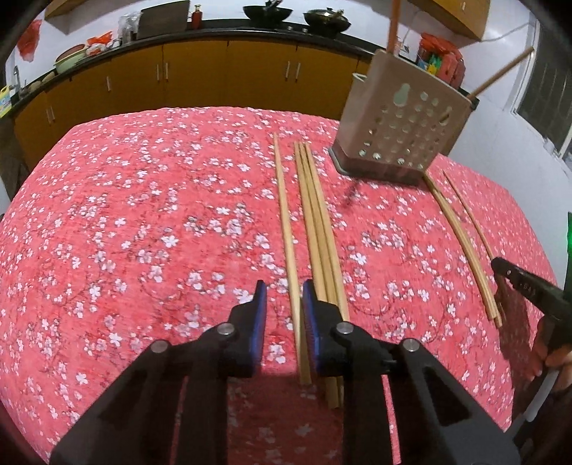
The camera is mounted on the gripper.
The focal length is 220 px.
Input: Depth reading at pixel (295,166)? Report lengths in millimetres.
Output: 226 millimeters
Input: Between pixel (311,326) and pixel (389,367), what's the distance? Report lengths in millimetres.
Output: 34 millimeters
Input: Pixel (271,202) is how far from pixel (391,301)? Report lengths in millimetres.
Output: 127 millimeters
